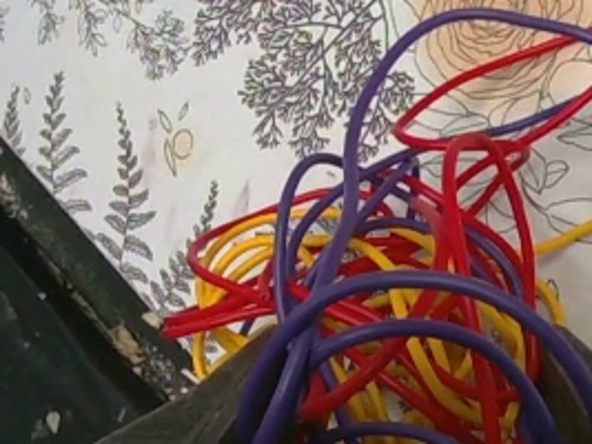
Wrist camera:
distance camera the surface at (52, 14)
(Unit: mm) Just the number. 267
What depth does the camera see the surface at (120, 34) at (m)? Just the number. 0.246
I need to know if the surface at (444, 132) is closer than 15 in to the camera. Yes.
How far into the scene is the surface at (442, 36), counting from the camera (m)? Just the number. 0.183
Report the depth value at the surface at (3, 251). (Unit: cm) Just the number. 27.5
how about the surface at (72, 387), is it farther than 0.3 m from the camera No.
